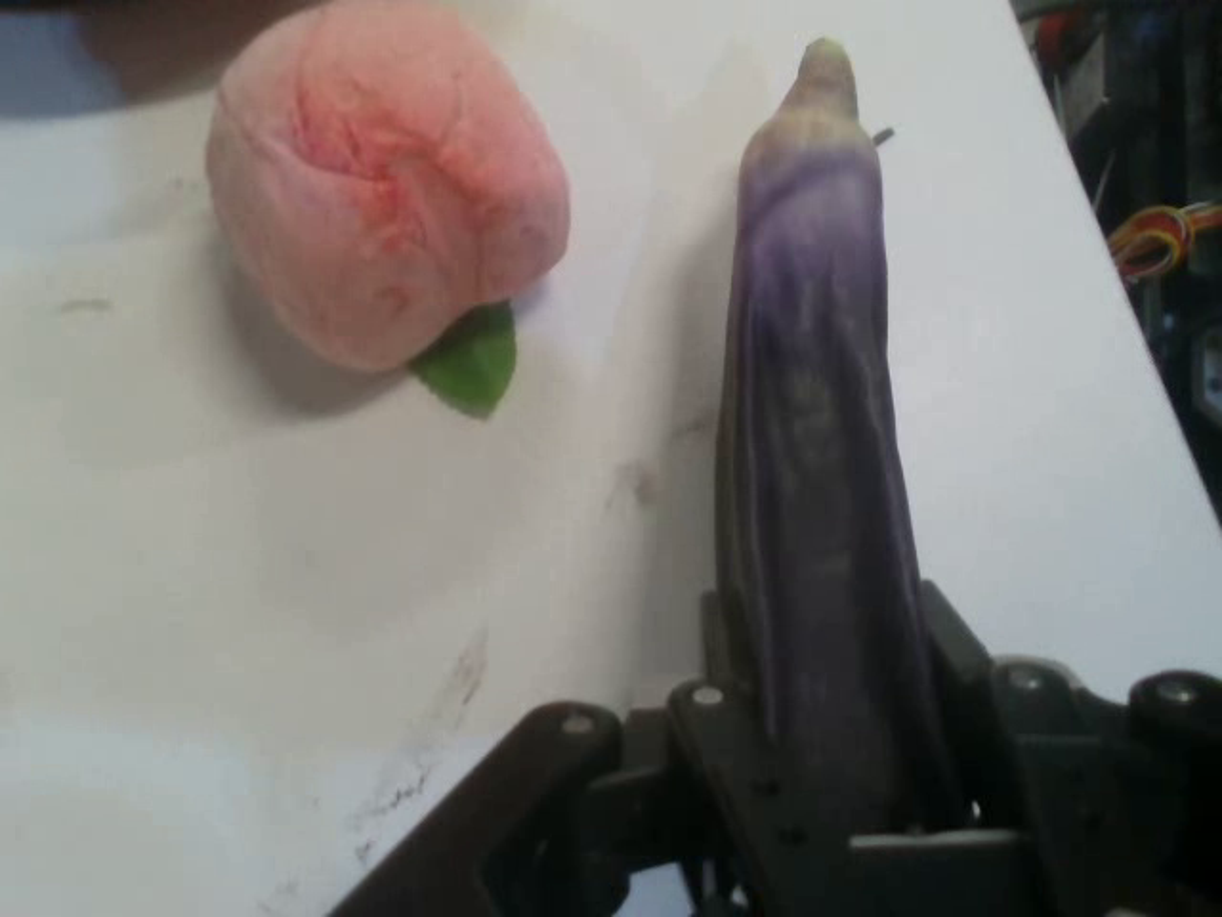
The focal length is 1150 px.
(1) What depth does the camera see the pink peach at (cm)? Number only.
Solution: 20.6
